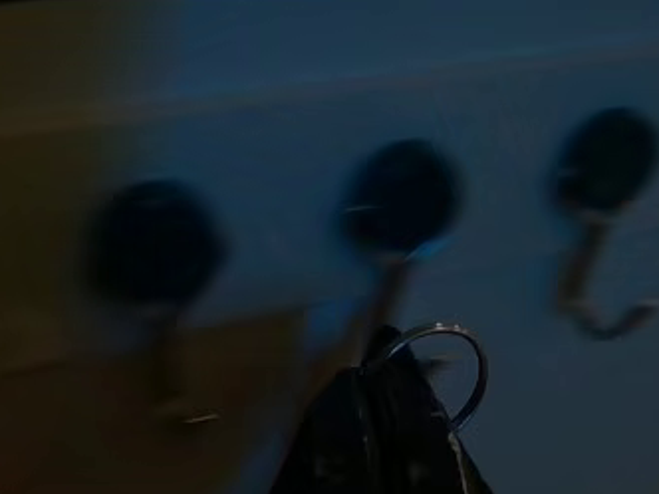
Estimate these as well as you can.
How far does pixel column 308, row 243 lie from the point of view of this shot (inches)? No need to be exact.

5 inches

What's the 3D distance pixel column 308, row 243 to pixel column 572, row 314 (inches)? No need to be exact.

2 inches

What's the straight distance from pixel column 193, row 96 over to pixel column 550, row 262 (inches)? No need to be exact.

3 inches

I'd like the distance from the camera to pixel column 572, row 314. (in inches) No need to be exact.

6 inches

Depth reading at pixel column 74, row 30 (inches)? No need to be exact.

4 inches

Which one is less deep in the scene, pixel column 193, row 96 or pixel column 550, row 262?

pixel column 193, row 96

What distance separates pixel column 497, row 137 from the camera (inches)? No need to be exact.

5 inches

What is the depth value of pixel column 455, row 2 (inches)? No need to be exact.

5 inches

